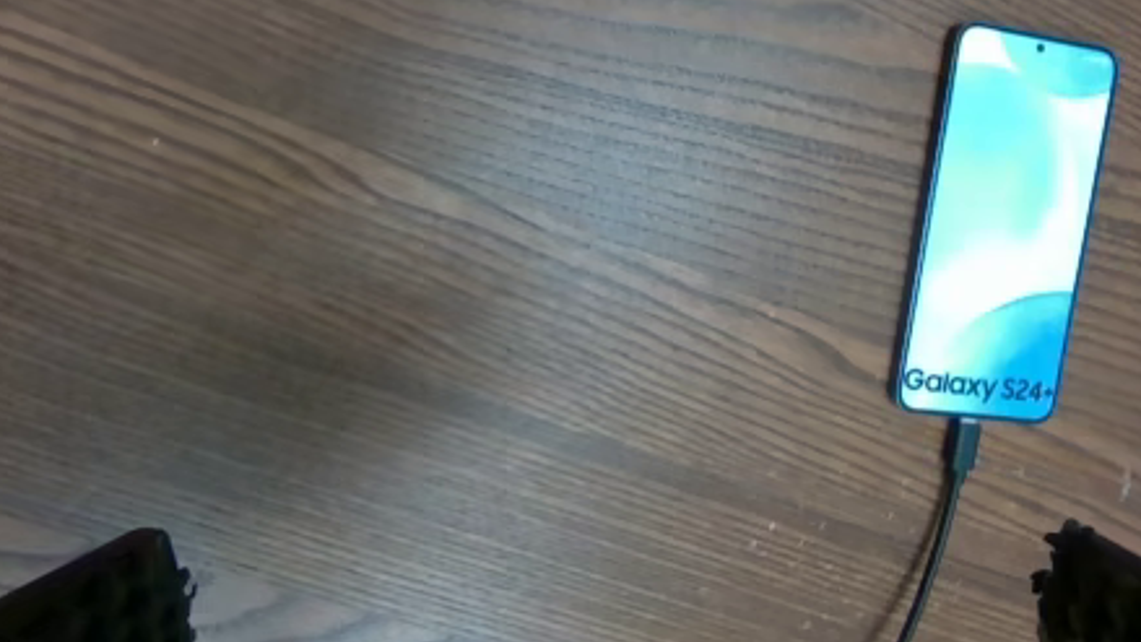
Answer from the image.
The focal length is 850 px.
By my estimate, the phone located at <1033, 81> is 33.7 centimeters from the camera.
The real-world length of the phone located at <1033, 81> comes to approximately 15.5 centimeters.
